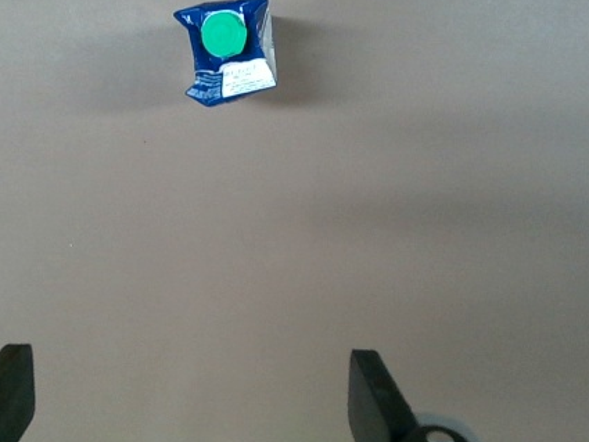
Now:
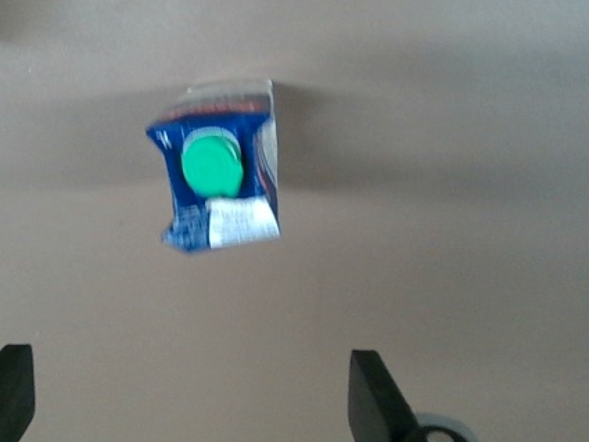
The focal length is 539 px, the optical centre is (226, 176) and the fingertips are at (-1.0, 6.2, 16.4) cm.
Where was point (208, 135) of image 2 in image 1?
[221, 12]
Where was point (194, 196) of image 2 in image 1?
[211, 58]
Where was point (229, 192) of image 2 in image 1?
[237, 52]
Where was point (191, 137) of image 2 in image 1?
[209, 16]
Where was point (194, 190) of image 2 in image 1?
[211, 53]
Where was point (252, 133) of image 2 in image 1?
[254, 11]
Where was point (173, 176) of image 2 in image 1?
[195, 46]
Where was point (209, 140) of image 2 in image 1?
[222, 15]
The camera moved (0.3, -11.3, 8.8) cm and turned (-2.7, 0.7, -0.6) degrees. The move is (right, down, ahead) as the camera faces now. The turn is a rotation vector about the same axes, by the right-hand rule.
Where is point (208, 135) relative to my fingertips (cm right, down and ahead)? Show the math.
Match in image 1: (221, 12)
Lens distortion: small
With the camera's turn undone = (221, 12) rotated by (2.7, -0.7, 0.6) degrees = (216, -16)
Shift in y = -16 − 135 = -151 px
Pixels from centre = -16 − 176 = -192 px
Depth = (focal length × move down − pixels from centre × move ahead) / shift = (539 × (-11.3) − (-192) × 8.8) / (-151) = (-6090.7 − (-1689.6)) / (-151) = -4401.1 / (-151) = 29.1 cm
Right of the camera = (x − centre x) × depth / focal length = (208 − 226) × 29.1 / 539 = -1.0 cm
Down from the camera = (y − centre y) × depth / focal length = (135 − 176) × 29.1 / 539 = -2.2 cm
From the fingertips = (right, down, depth) − fingertips = (-1.0, -2.2, 29.1) − (-1.0, 6.2, 16.4) = (0.0, -8.4, 12.7) cm
Between the fingers? no
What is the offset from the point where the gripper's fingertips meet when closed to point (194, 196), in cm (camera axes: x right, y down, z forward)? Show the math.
Match in image 1: (211, 58)
Lens distortion: small
With the camera's turn undone = (211, 58) rotated by (2.7, -0.7, 0.6) degrees = (206, 31)
Shift in y = 31 − 196 = -165 px
Pixels from centre = 31 − 176 = -145 px
Depth = (focal length × move down − pixels from centre × move ahead) / shift = (539 × (-11.3) − (-145) × 8.8) / (-165) = (-6090.7 − (-1276)) / (-165) = -4814.7 / (-165) = 29.2 cm
Right of the camera = (x − centre x) × depth / focal length = (194 − 226) × 29.2 / 539 = -1.7 cm
Down from the camera = (y − centre y) × depth / focal length = (196 − 176) × 29.2 / 539 = 1.1 cm
From the fingertips = (right, down, depth) − fingertips = (-1.7, 1.1, 29.2) − (-1.0, 6.2, 16.4) = (-0.7, -5.1, 12.8) cm
Between the fingers? no
